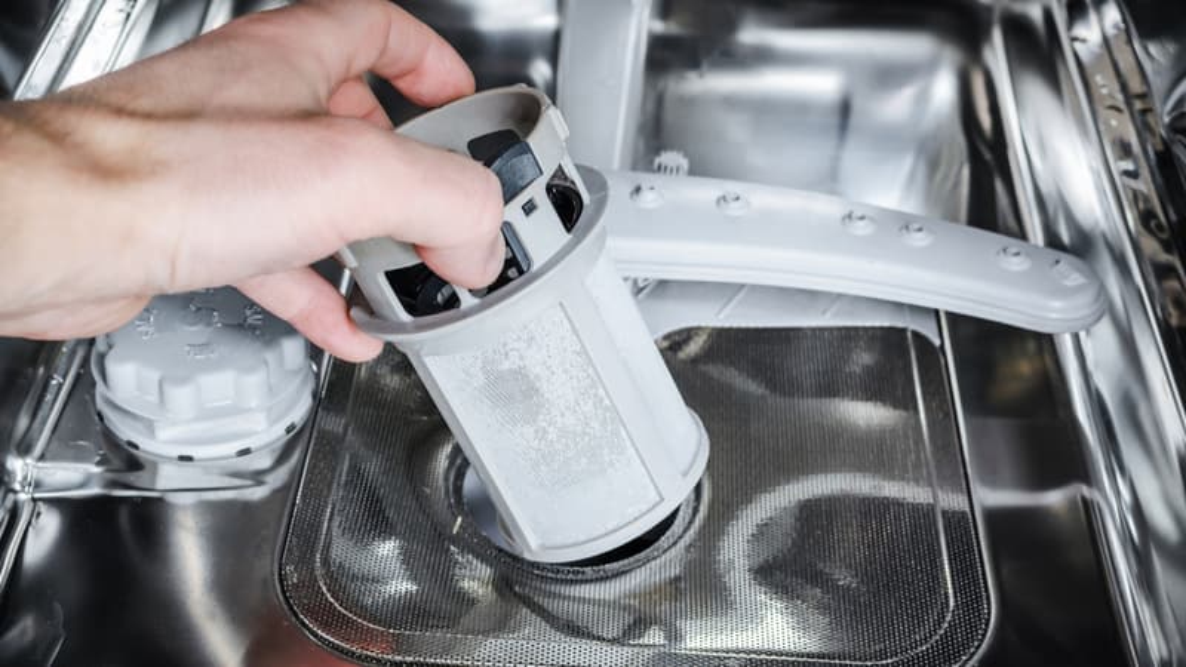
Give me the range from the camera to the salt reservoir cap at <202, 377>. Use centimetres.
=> 66.5
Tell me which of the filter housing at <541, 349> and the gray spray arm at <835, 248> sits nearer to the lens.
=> filter housing
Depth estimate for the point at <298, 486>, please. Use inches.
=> 26.4
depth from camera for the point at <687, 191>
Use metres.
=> 0.703
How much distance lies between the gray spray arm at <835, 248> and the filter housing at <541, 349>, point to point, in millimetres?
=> 151
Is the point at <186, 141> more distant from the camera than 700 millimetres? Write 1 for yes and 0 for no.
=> 0
